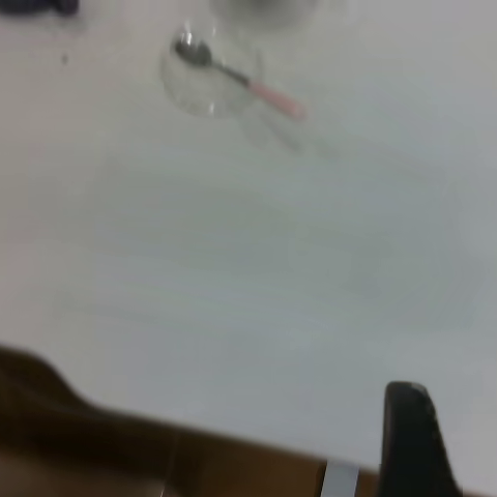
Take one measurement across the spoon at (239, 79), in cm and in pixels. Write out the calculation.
Actual span ≈ 12.9 cm
Edge pixels: (176, 39), (300, 119)
Apparent span = √((300 - 176)² + (119 - 39)²) = 148 px
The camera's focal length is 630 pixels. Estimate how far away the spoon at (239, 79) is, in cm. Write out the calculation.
Distance = focal length × actual span / apparent span = 630 × 12.9 / 148 = 54.9 cm
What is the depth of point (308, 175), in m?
0.51
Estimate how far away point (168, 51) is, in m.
0.55
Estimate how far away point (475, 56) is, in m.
0.57
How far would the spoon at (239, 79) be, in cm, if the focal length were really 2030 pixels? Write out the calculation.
Distance = focal length × actual span / apparent span = 2030 × 12.9 / 148 = 176.9 cm
